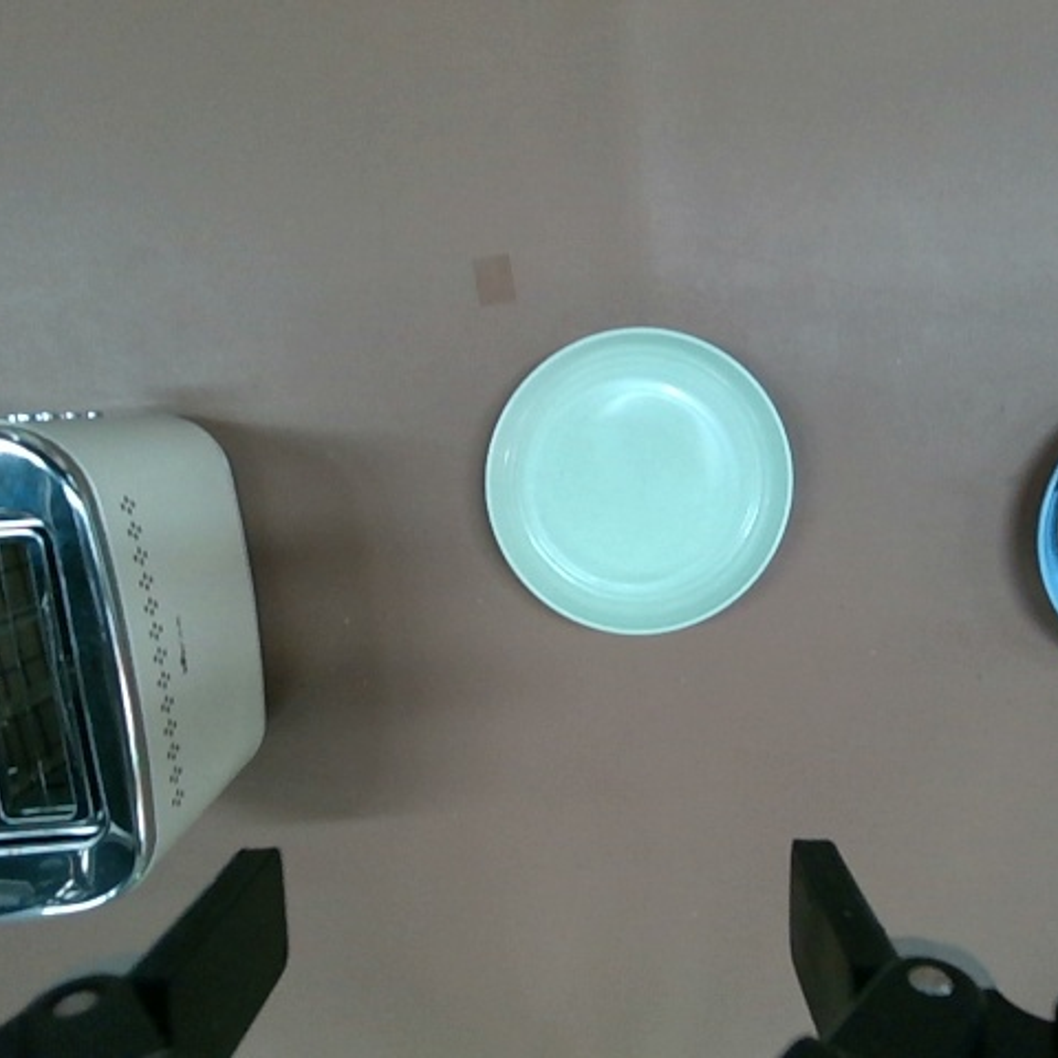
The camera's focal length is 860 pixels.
Operator: Left or right: which way does the pale mint-green plate seen at column 638, row 483 travel to reach the toaster in this shot?
a. left
b. right
Robot: a.
Operator: width of the pale mint-green plate seen at column 638, row 483 more than 83 mm?
a. Yes
b. No
Robot: a.
Operator: depth check: moving the toaster to the pale mint-green plate seen at column 638, row 483, does it go closer to the camera or farther from it?
a. farther
b. closer
Robot: a.
